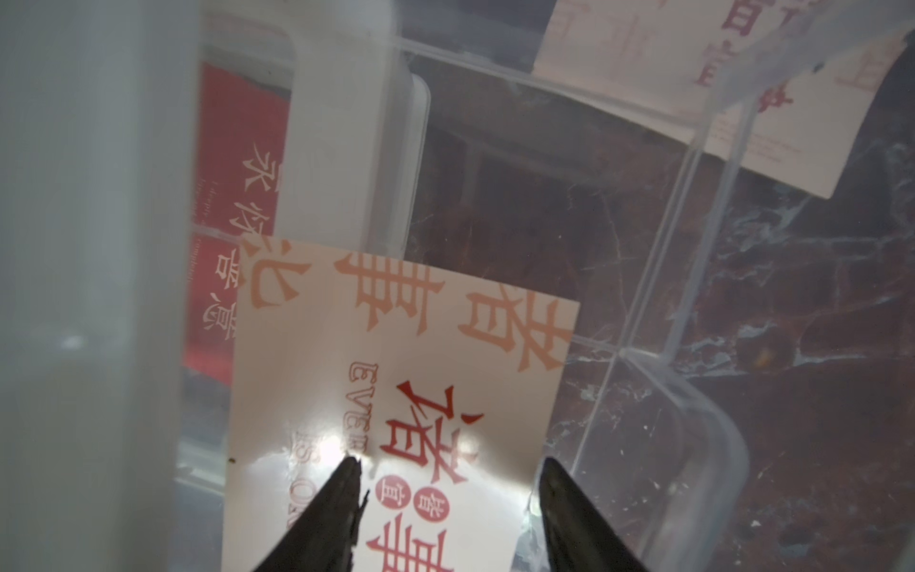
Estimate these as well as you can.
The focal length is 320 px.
Going 7 cm along the direction the fingers point: short of the red postcard @ [237, 208] still?
Answer: yes
With depth held fixed, what translation aligns the gripper with the beige postcard @ [396, 346]? Report lengths in centimeters.
Answer: left: 1.6 cm and up: 3.0 cm
Shift needed to aim at the red postcard @ [237, 208], excluding any forward motion? Report lengths in centimeters.
Answer: left: 11.3 cm and up: 4.7 cm
At what distance from the camera does the beige postcard @ [396, 346] appear? Report lengths in centimeters.
Answer: around 9.6 cm
